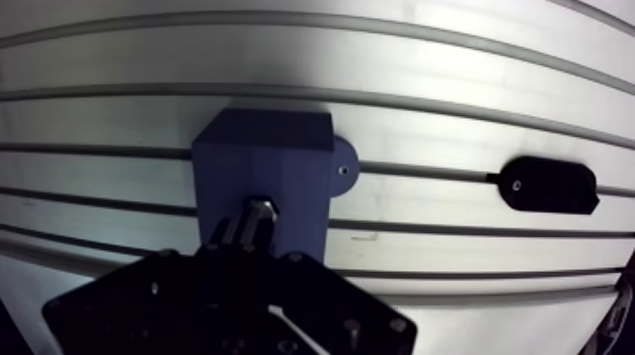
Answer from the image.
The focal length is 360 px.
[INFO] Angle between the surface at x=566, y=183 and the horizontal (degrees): 53 deg
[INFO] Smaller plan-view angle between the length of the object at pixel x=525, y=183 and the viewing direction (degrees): 88 deg
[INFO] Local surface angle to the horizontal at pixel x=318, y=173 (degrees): 3 deg
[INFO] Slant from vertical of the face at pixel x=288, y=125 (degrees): 0 deg
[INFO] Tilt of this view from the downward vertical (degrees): 26 deg
